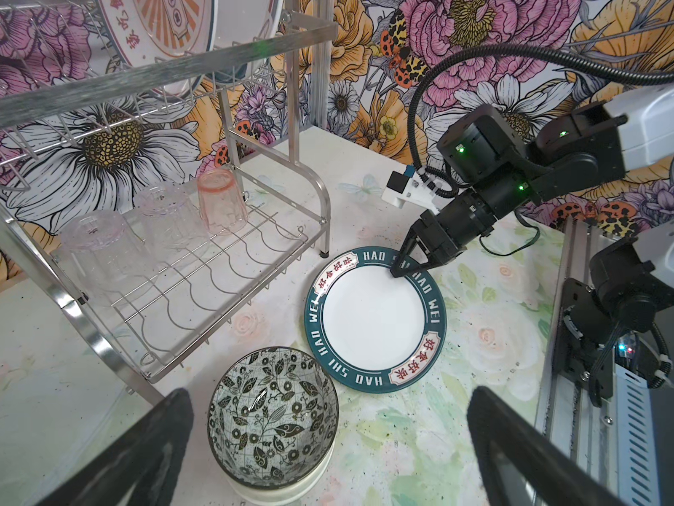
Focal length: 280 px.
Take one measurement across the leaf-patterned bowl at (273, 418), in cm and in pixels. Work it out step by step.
Physical size ≈ 11.6 cm
Opposite edges: (210, 410), (336, 426)
Size in pixels = √((336 − 210)² + (426 − 410)²) = 127 px
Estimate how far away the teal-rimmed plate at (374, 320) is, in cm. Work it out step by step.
Physical size ≈ 20.6 cm
Opposite edges: (315, 280), (434, 362)
Size in pixels = √((434 − 315)² + (362 − 280)²) = 145 px
Depth = focal length × physical size / size in pixels = 280 × 20.6 / 145 = 39.8 cm
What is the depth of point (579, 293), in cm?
49.4
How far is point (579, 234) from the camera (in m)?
0.621
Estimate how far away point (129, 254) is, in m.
0.359
